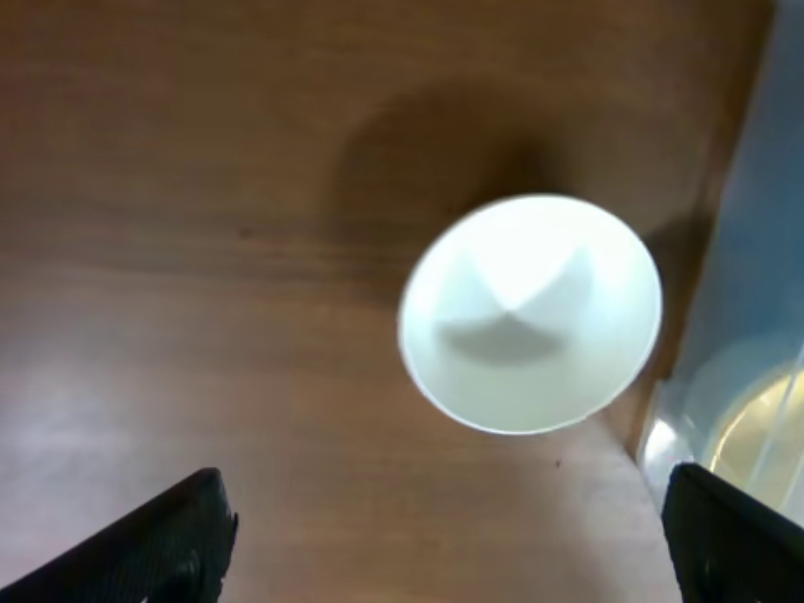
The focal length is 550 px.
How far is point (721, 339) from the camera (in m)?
0.318
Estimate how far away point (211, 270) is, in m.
0.275
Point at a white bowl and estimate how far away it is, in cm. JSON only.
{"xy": [531, 298], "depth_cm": 29.4}
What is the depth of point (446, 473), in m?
0.340
